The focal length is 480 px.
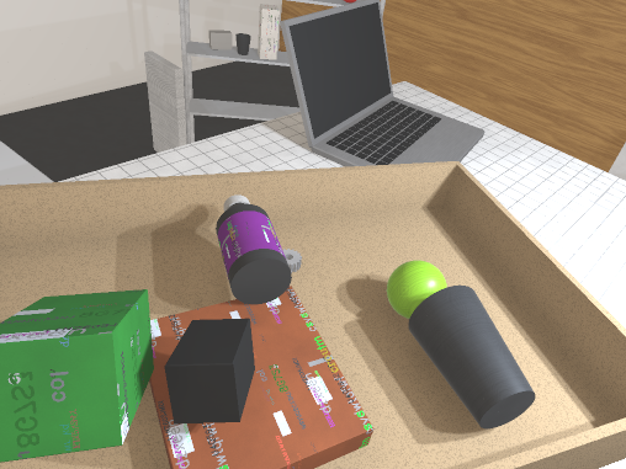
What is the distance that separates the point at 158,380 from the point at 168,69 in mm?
1927

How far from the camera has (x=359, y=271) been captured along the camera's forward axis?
0.574m

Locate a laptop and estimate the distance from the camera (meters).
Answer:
(361, 94), 0.897 meters

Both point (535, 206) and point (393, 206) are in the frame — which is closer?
point (393, 206)

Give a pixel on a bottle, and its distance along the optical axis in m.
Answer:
(252, 252), 0.450 m

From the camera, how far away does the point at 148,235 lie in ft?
1.908

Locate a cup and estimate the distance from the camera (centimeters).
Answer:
[471, 356], 40.8 centimeters

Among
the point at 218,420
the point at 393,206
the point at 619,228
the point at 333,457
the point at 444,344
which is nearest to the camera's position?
the point at 218,420

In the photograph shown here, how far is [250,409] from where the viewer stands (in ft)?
1.275

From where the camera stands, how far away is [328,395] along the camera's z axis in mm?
405

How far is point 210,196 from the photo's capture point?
0.579 m

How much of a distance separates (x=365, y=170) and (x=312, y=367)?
0.291 m

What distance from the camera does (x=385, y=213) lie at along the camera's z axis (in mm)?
676

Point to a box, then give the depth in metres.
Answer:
[277,416], 0.386 metres

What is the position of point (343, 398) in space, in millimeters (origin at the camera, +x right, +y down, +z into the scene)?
(26, 139, 405)

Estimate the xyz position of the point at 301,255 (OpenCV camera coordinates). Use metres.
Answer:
(-0.014, 0.025, 0.585)

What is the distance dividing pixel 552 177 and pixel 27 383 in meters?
0.826

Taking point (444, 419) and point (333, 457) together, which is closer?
point (333, 457)

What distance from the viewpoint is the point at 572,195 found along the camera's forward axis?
79.0 cm

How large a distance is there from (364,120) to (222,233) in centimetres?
48.8

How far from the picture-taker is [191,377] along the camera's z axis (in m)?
0.337
